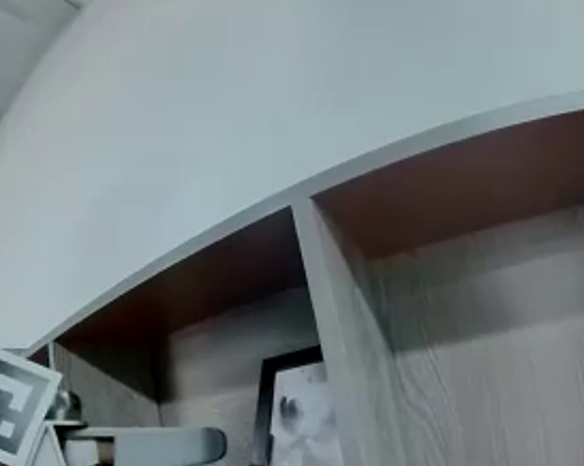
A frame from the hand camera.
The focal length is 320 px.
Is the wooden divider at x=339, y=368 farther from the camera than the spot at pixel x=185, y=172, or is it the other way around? spot at pixel x=185, y=172
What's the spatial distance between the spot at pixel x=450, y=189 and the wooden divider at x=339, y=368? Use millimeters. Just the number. 126
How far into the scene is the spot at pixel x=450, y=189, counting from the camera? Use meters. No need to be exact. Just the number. 0.19
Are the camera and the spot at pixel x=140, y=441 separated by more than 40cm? No.
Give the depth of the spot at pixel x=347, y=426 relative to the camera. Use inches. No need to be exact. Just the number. 5
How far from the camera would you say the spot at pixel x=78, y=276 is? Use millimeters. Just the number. 533
